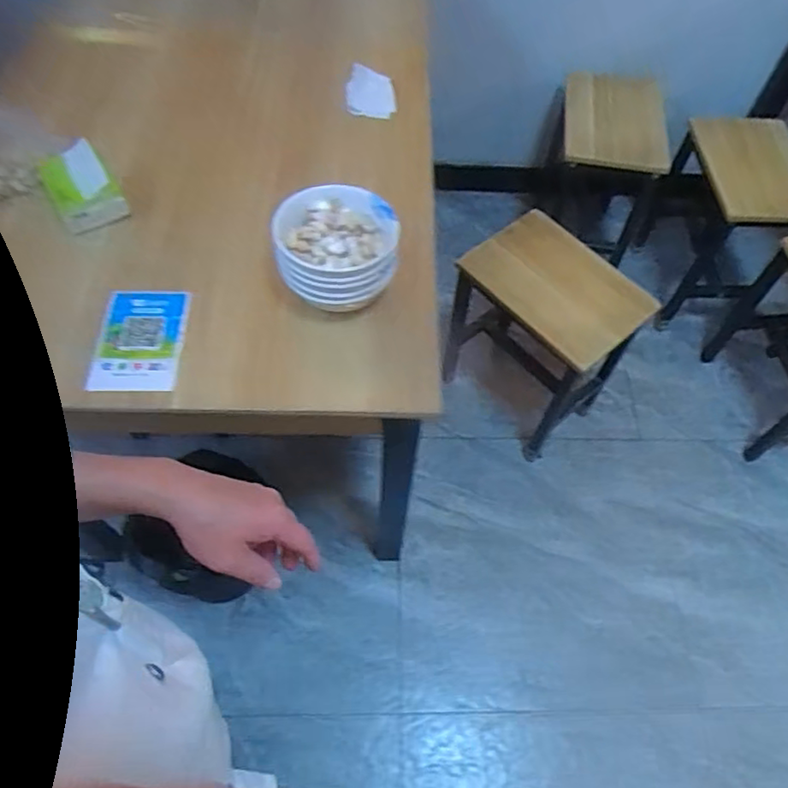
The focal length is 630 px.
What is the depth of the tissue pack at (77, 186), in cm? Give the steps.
Opposite edges: (59, 153), (105, 226)
Actual size: about 11.5 cm
Size in the image = sqrt((105 - 59)^2 + (226 - 153)^2) = 86 px
Distance = focal length * actual size / size in the image = 630 * 11.5 / 86 = 84.2 cm
